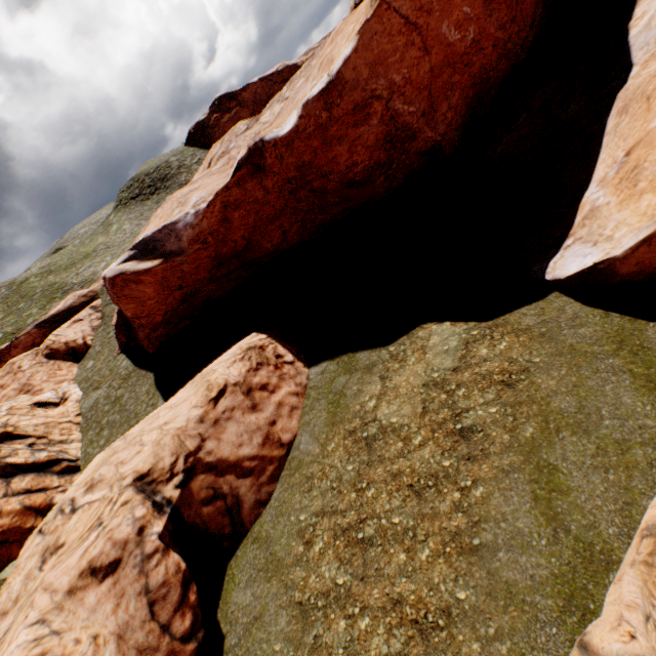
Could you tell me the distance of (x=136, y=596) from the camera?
344 inches

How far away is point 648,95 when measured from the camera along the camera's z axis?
10609 mm

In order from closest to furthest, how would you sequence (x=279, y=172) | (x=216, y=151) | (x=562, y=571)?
(x=562, y=571) → (x=279, y=172) → (x=216, y=151)

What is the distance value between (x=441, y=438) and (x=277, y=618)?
6699mm

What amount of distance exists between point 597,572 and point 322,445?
7.73 m

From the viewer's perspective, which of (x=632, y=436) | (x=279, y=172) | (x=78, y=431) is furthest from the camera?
(x=78, y=431)

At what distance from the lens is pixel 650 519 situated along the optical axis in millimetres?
6453

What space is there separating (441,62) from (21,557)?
26.5 meters

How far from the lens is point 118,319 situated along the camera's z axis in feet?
72.8

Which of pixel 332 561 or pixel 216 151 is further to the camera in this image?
pixel 216 151

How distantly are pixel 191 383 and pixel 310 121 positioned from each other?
13.1m

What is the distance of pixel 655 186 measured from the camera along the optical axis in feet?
29.9

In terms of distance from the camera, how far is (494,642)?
22.7 ft

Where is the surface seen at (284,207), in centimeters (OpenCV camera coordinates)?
(-245, -679, 1848)

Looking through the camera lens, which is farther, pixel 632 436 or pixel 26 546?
pixel 26 546

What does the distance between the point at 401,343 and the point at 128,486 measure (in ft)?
35.3

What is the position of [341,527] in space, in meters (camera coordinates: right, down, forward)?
(0.41, 5.93, 9.75)

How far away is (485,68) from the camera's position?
17641mm

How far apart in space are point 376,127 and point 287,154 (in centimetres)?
445

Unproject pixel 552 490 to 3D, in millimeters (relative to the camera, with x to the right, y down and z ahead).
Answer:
(5530, 3993, 8062)

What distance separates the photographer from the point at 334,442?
11.7 meters

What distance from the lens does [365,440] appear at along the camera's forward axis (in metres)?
11.2

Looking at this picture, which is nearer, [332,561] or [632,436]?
[632,436]
